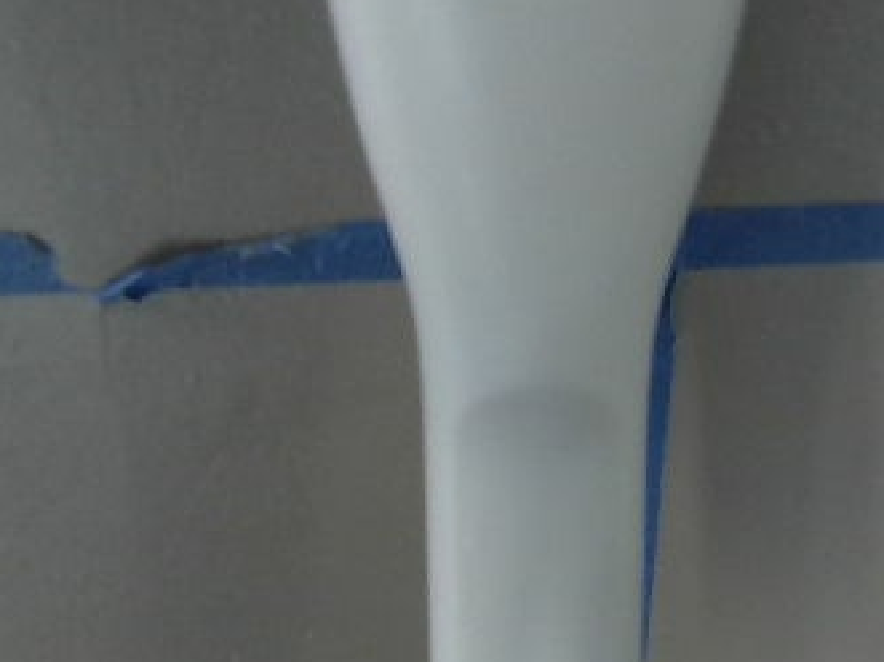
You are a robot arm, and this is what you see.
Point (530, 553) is fifty-nine millimetres above the table.
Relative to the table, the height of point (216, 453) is zero millimetres.
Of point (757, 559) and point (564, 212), point (564, 212) is higher.
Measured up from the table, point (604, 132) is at fifty-four millimetres.
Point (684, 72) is fifty-two millimetres above the table.
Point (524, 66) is fifty-three millimetres above the table.
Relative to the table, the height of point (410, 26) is fifty millimetres.
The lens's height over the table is one hundred fifty-six millimetres.
